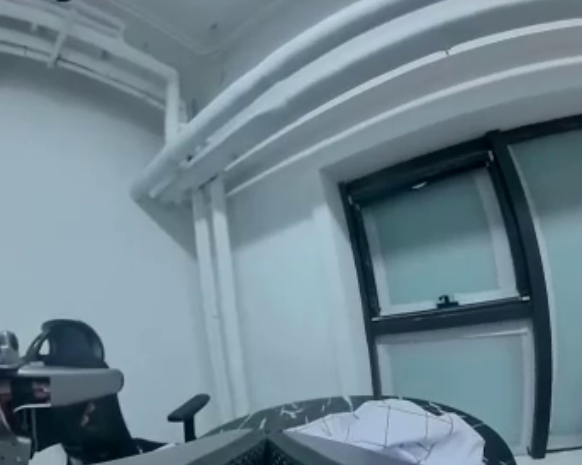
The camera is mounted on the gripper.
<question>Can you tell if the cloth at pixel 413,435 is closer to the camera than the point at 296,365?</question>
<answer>yes</answer>
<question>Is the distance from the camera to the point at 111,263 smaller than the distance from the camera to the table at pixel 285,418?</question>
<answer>no</answer>
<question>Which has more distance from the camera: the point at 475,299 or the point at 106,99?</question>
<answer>the point at 106,99</answer>
